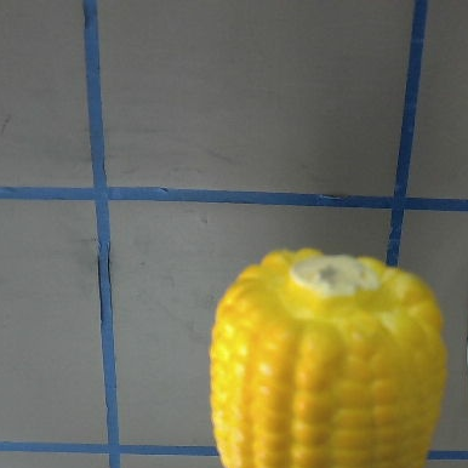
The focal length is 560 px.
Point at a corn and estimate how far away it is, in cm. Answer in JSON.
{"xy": [329, 352], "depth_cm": 10.2}
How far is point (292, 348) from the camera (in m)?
0.103
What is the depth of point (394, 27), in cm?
41.3
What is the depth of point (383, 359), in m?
0.104
